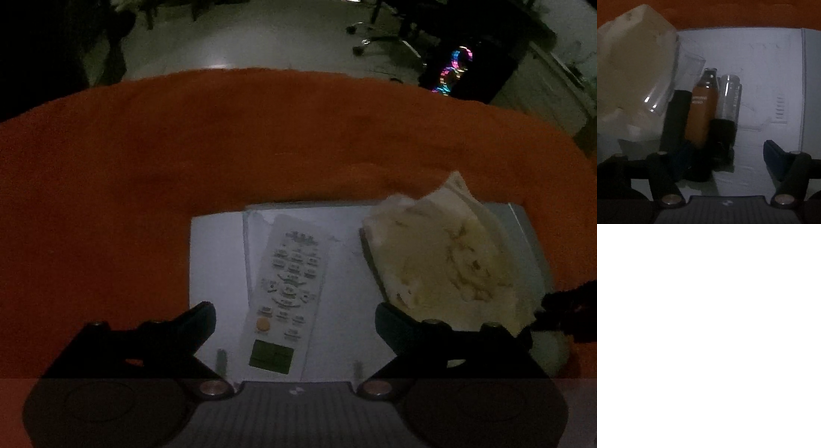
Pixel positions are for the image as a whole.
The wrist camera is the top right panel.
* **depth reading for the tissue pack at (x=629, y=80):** 18.4 cm
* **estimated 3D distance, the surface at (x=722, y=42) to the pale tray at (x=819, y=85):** 12.3 cm
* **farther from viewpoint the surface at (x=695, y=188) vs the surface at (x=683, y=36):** the surface at (x=683, y=36)
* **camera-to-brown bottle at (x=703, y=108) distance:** 18.1 cm
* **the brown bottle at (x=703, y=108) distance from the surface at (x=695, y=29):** 12.3 cm
